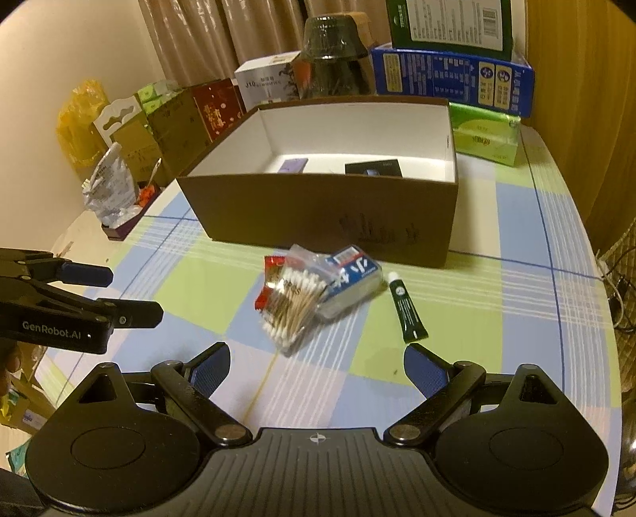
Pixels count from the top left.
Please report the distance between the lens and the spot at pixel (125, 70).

About 123.6cm

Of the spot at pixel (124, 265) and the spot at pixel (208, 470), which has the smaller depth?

The spot at pixel (208, 470)

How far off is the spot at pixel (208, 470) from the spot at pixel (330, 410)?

About 22.3cm

